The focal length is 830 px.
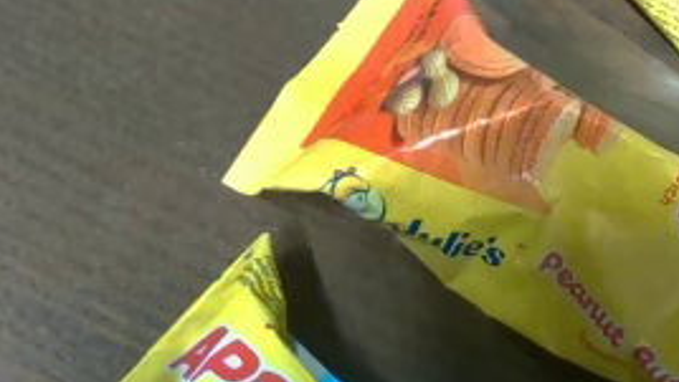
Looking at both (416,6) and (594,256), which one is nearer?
(594,256)

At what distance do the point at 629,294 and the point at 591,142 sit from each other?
0.03m

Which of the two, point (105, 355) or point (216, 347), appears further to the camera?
point (105, 355)

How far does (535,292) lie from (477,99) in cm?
3.8

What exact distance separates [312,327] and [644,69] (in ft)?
0.34

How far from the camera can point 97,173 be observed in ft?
0.55

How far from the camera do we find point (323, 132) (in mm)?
150

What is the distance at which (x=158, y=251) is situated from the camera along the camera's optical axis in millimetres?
161

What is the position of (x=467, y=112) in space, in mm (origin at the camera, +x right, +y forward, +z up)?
(23, 142, 14)

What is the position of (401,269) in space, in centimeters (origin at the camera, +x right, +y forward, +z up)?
(1.3, 16.4, -1.5)

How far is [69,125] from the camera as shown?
17.1 cm

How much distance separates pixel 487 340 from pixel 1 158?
98 mm

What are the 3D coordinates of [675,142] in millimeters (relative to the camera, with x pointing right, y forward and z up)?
(79, 185, 11)

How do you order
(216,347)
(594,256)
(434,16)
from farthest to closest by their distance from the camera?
(434,16), (594,256), (216,347)

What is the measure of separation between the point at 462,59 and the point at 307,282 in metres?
0.05

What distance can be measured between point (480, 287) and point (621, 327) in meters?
0.03

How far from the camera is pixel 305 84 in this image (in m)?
0.16

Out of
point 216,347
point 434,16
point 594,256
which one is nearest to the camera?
point 216,347

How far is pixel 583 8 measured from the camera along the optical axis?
20.1cm

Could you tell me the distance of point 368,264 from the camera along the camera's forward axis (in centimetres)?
16.3

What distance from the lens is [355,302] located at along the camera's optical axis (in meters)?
0.16

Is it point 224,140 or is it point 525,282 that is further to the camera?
point 224,140

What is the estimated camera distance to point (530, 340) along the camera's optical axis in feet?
0.52
